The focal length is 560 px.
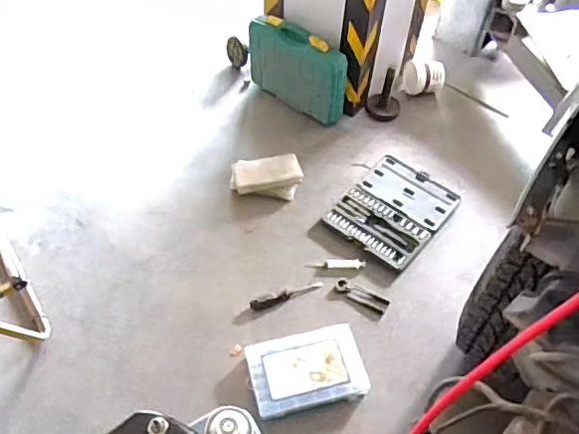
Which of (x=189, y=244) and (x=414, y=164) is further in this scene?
(x=414, y=164)

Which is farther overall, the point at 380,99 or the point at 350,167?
the point at 380,99

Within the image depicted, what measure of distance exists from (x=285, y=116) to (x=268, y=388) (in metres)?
1.084

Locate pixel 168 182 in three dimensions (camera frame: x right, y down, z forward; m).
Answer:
(-0.413, -0.117, 1.922)

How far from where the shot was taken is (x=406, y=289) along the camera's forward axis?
1.626m

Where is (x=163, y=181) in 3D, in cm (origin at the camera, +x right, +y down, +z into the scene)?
(-43.0, -12.1, 192.1)

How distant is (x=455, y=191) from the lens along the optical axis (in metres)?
1.877

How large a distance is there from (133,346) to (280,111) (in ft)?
3.442

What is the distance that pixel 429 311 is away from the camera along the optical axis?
159.2 centimetres

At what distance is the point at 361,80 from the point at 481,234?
690 mm

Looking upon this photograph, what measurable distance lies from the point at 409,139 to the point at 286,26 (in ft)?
1.953

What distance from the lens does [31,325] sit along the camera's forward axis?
148.1 cm

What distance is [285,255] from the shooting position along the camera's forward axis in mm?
1680

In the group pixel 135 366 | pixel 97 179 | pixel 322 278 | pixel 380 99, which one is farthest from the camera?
pixel 380 99

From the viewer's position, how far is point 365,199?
5.926 ft

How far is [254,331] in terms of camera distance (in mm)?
1547

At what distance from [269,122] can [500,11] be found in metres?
1.035

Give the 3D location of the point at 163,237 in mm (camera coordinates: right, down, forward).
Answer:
(-388, 63, 1731)

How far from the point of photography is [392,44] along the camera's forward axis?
6.962 ft

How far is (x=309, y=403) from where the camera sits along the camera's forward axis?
4.518 feet

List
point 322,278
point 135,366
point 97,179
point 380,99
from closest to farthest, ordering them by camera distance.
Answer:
point 135,366
point 322,278
point 97,179
point 380,99

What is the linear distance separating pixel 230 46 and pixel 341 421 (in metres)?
1.504

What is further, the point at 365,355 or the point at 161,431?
the point at 365,355
